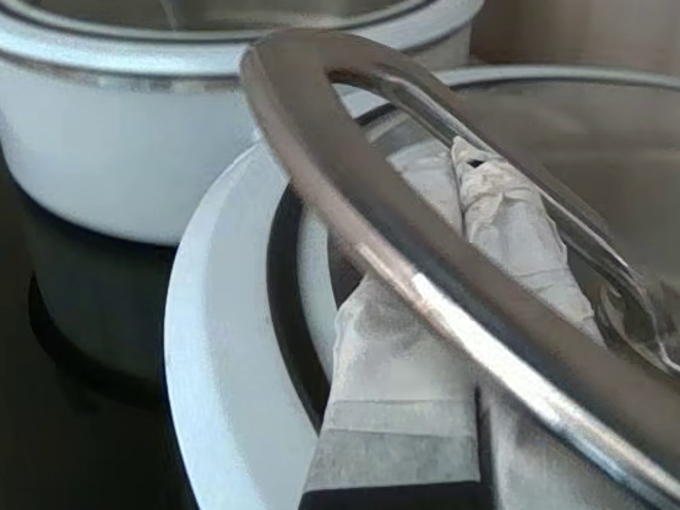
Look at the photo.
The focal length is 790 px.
The camera sees the point at [97, 104] at a depth of 42 cm.
From the viewpoint of this photo, the point at [189, 113] is 41 cm away.
The distance between the lens and the point at [136, 61] is 39 cm.
Between the point at [608, 0] and the point at [52, 50], the lens is nearest to the point at [52, 50].
The camera sees the point at [436, 36] at a depth of 44 cm.
The z-distance from the camera to the point at [43, 342] is 41 cm.
